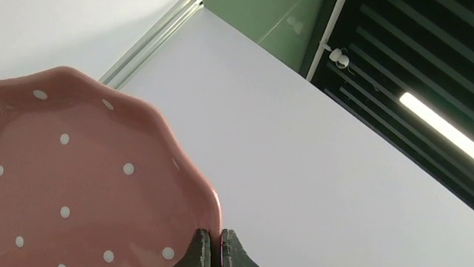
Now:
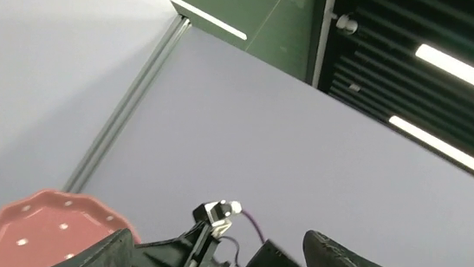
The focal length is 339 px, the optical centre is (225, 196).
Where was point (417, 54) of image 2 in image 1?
[400, 100]
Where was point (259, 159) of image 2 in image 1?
[264, 172]
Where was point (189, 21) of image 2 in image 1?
[201, 0]
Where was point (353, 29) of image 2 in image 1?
[345, 64]
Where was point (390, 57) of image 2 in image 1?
[373, 99]
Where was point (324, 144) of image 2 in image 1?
[342, 167]
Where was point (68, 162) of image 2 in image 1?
hidden
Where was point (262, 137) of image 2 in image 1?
[271, 147]
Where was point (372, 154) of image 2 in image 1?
[395, 187]
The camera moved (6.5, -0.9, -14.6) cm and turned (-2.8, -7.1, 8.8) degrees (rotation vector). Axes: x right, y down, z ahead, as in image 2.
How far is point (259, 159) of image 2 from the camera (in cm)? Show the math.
Same point in image 1: (264, 172)
Lens distortion: small
Without the rotation = (264, 172) rotated by (2.8, 7.1, -8.8) degrees = (302, 145)
Disparity in x = 302 − 259 = 43 px
Pixels from centre = 302 − 225 = 77 px
Depth = (focal length × move right − pixels from centre × move ahead) / disparity = (339 × 6.5 − 77 × (-14.6)) / 43 = (2203.5 − (-1124.2)) / 43 = 3327.7 / 43 = 77.4 cm
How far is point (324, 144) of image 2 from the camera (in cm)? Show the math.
Same point in image 1: (342, 167)
Lens distortion: small
Without the rotation = (342, 167) rotated by (2.8, 7.1, -8.8) degrees = (385, 126)
Disparity in x = 385 − 324 = 61 px
Pixels from centre = 385 − 225 = 160 px
Depth = (focal length × move right − pixels from centre × move ahead) / disparity = (339 × 6.5 − 160 × (-14.6)) / 61 = (2203.5 − (-2336)) / 61 = 4539.5 / 61 = 74.4 cm
